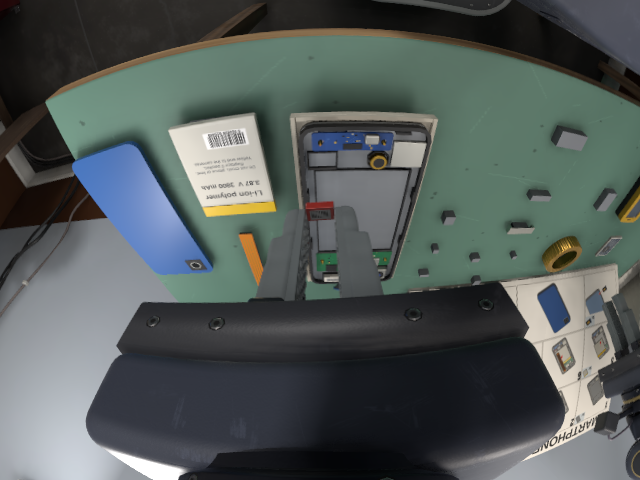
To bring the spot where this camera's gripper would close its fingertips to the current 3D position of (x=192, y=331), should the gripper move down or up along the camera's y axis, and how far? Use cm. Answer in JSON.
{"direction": "down", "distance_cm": 3.3}

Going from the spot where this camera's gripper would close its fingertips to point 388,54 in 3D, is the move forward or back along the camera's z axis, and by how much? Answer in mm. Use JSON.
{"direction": "back", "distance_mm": 23}

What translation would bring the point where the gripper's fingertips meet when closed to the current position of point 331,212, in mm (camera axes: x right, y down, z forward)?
(5, -5, -7)

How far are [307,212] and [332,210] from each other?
1.3 centimetres

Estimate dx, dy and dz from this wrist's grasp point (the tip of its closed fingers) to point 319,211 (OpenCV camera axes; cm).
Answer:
(-0.1, -0.6, -0.7)

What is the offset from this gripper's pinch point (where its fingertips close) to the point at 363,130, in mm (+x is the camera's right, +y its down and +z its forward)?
(23, -50, -13)

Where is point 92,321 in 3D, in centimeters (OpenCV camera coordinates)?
(-59.8, 21.4, 59.7)

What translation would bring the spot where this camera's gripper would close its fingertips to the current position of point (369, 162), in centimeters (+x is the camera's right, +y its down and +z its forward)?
(2.9, -3.7, 0.8)

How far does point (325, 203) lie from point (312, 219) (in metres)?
0.012

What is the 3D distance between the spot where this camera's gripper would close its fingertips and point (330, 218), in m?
0.006

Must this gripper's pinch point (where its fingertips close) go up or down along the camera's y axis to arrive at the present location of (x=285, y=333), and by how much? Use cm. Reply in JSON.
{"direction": "down", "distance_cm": 3.2}

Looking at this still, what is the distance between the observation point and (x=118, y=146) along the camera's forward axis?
0.548 ft

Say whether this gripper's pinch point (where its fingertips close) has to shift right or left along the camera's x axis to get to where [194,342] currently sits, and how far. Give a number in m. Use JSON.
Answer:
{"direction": "left", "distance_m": 0.032}

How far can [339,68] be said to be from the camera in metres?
0.148

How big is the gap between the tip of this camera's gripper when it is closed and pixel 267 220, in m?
0.097

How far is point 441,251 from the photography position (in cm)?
29.0

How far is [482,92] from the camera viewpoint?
15.4 cm

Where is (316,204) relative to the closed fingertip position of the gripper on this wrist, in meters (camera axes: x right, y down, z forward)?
(-0.003, -0.010, -0.007)

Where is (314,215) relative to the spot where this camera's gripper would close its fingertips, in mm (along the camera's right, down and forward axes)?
(-4, -4, -5)
